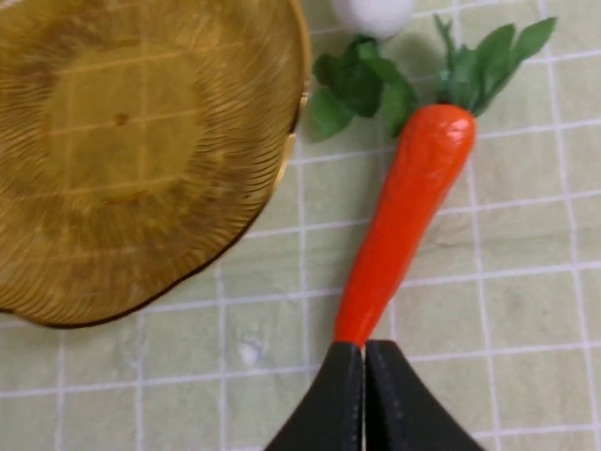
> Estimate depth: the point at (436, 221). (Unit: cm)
30.7 centimeters
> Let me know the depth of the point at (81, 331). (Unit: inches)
13.3 inches
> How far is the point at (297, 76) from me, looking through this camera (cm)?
30.2 centimeters
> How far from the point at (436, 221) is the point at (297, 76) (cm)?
10.8 centimeters
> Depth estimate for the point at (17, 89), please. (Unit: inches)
14.7 inches
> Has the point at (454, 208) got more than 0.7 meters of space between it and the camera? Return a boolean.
false
